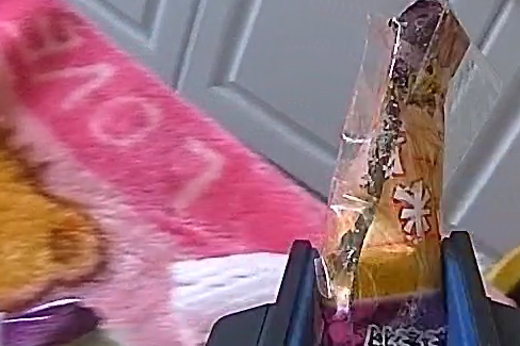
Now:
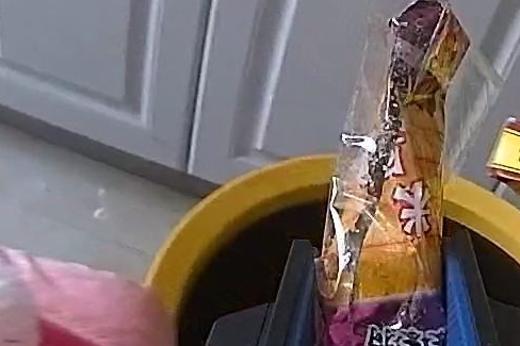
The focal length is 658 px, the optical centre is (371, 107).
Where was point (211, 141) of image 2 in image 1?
hidden
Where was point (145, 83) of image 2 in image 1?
hidden
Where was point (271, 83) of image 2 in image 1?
[486, 171]
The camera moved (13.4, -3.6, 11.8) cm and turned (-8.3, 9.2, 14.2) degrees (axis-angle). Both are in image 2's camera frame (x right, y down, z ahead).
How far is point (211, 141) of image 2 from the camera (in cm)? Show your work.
Same point in image 1: hidden, so can't triangulate
Depth by eye: about 85.1 cm
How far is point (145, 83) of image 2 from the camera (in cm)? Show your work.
Same point in image 1: hidden, so can't triangulate
Depth by eye: about 81.0 cm
